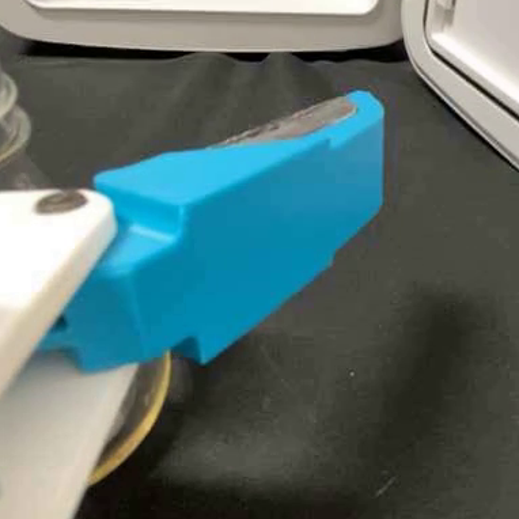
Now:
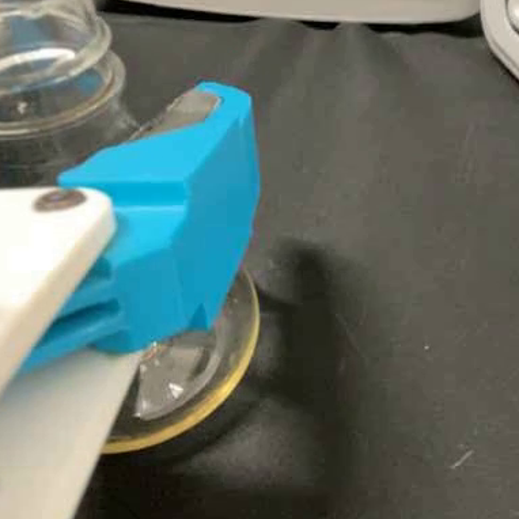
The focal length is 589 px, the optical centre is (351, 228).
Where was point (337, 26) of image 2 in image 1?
[266, 57]
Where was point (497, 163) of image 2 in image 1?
[423, 184]
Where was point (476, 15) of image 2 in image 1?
[399, 40]
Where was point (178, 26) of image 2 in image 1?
[106, 65]
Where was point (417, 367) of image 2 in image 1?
[342, 395]
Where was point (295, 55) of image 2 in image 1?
[224, 88]
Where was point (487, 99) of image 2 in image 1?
[412, 122]
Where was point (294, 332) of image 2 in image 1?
[218, 369]
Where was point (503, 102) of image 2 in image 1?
[428, 124]
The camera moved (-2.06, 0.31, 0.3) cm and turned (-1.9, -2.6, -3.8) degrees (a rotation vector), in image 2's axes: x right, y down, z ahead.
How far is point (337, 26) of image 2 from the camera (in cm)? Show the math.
Same point in image 1: (266, 57)
Lens distortion: small
With the camera's turn undone = (266, 57) rotated by (1.9, 2.6, 3.8) degrees = (305, 32)
Parallax in x = 305 - 337 = -32 px
Pixels from centre = 305 - 351 = -46 px
Depth = (focal length × move right - pixels from centre × move ahead) / parallax = (589 × (-2.06) - (-46) × 0.3) / (-32) = (-1213.34 - (-13.8)) / (-32) = -1199.54 / (-32) = 37.5 cm
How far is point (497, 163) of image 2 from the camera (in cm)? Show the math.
Same point in image 1: (423, 184)
Lens distortion: small
With the camera's turn undone = (423, 184) rotated by (1.9, 2.6, 3.8) degrees = (454, 170)
Parallax in x = 454 - 497 = -43 px
Pixels from centre = 454 - 351 = 103 px
Depth = (focal length × move right - pixels from centre × move ahead) / parallax = (589 × (-2.06) - 103 × 0.3) / (-43) = (-1213.34 - 30.9) / (-43) = -1244.24 / (-43) = 28.9 cm
